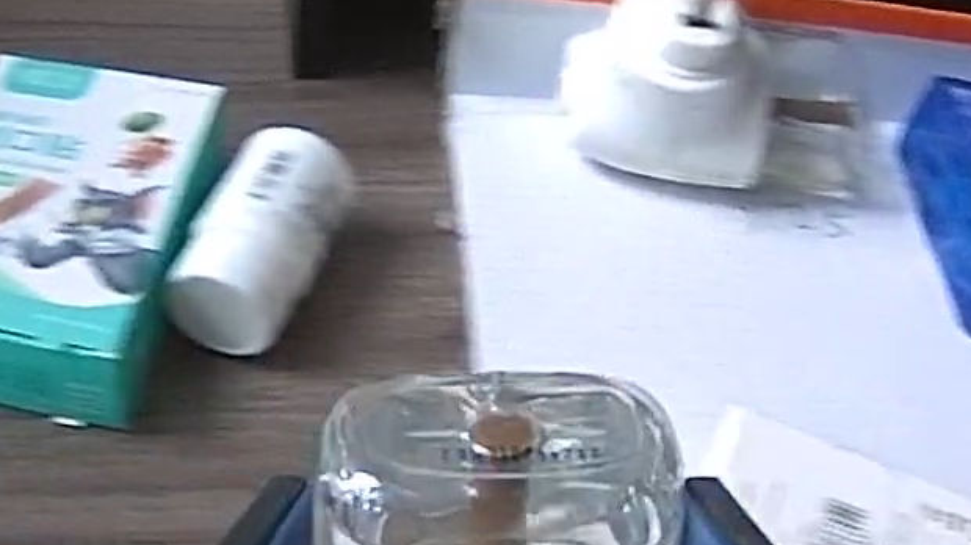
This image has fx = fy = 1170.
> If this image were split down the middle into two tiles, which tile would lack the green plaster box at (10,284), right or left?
right
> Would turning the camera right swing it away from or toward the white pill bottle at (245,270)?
away from
